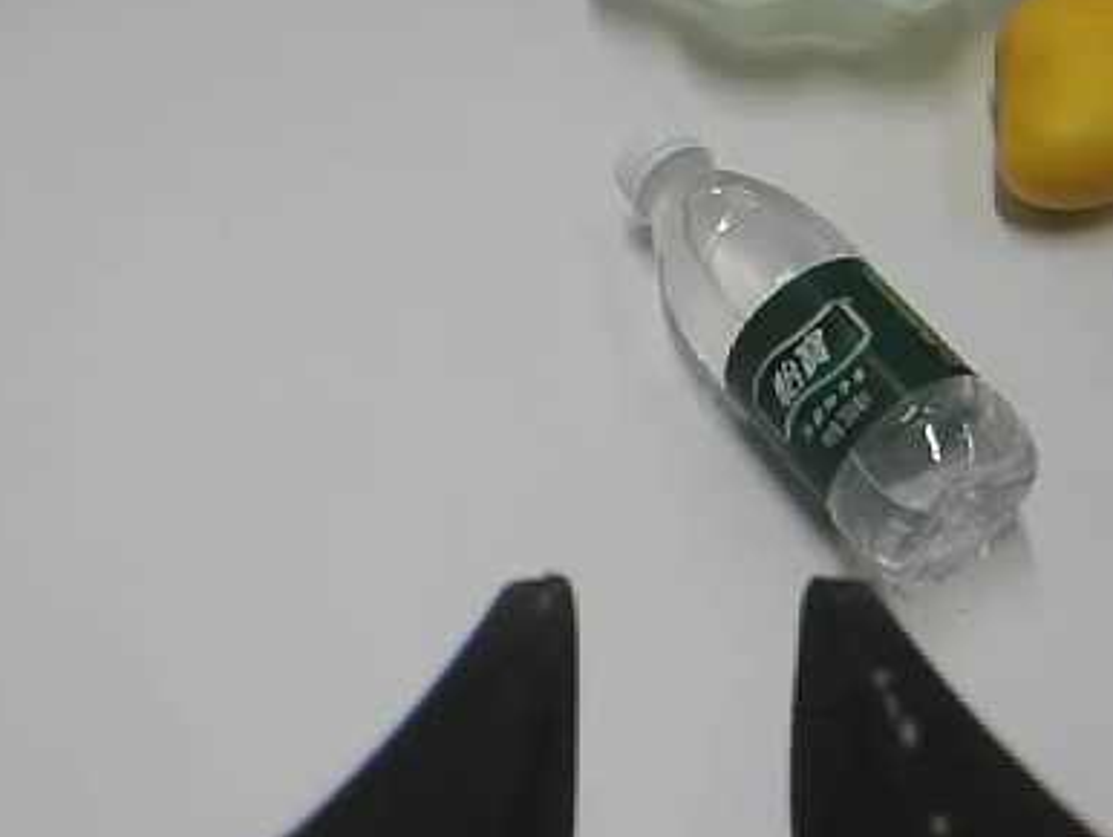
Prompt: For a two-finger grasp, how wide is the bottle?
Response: 5.5 cm

